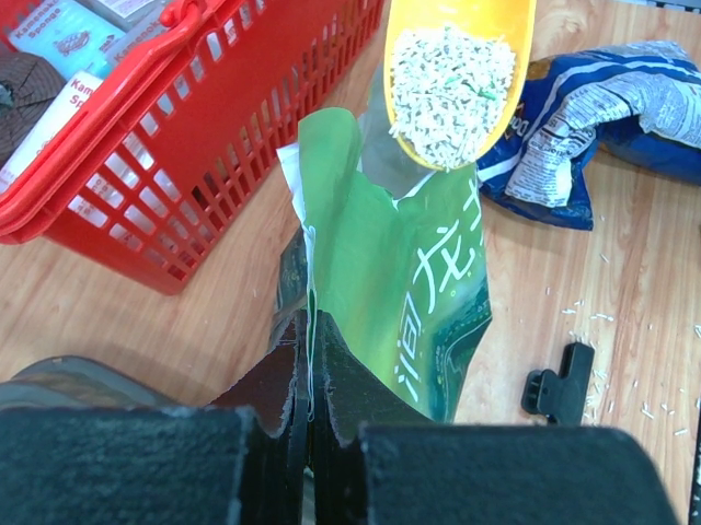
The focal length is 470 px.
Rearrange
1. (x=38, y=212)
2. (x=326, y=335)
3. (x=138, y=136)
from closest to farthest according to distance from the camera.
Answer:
1. (x=326, y=335)
2. (x=38, y=212)
3. (x=138, y=136)

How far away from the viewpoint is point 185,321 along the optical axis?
42.6cm

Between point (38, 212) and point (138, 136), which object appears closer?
point (38, 212)

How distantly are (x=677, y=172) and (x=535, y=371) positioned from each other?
8.73 inches

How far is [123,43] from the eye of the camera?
37.7 cm

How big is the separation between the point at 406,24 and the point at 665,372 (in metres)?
0.36

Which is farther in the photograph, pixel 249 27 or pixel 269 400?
pixel 249 27

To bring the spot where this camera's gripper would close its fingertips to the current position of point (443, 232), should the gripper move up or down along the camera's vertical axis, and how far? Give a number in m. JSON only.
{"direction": "up", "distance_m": 0.034}

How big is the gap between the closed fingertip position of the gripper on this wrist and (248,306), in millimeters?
294

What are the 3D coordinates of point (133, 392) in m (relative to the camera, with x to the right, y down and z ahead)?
(-0.158, 0.095, 0.332)

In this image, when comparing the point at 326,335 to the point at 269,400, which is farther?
the point at 326,335

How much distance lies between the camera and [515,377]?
1.321ft

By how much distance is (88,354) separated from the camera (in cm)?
41.6

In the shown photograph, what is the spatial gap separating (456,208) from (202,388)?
0.920 feet

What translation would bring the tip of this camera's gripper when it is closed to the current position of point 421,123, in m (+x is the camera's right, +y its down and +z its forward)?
(0.041, -0.076, 0.049)

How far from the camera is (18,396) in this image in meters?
0.29

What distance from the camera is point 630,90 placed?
36.8cm

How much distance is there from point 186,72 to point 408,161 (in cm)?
14.7

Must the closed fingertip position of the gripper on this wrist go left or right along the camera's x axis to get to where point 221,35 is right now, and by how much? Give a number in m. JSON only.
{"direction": "left", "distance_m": 0.064}

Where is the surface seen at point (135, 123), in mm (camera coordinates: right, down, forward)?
(-112, -73, 239)

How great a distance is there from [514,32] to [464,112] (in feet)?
0.13

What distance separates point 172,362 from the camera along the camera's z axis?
1.353 ft

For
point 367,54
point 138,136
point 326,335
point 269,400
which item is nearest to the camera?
point 269,400

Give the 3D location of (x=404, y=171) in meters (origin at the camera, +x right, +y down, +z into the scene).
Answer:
(0.024, -0.041, 0.214)

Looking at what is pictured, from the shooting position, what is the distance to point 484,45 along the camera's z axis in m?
0.20

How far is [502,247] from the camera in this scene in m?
0.45
